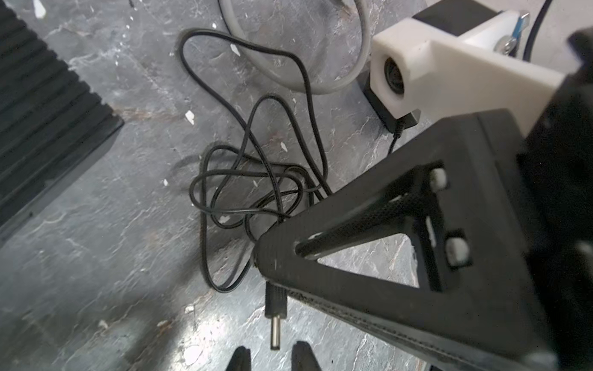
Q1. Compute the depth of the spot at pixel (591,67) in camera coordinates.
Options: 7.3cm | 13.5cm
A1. 7.3cm

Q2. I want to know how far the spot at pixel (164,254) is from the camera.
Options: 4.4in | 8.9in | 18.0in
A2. 4.4in

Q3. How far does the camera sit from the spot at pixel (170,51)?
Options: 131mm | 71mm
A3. 131mm

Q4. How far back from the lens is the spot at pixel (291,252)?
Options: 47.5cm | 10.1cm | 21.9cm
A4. 10.1cm

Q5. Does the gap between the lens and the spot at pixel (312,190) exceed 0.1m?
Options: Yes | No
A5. Yes

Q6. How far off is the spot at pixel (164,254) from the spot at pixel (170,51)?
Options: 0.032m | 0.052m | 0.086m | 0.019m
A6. 0.086m

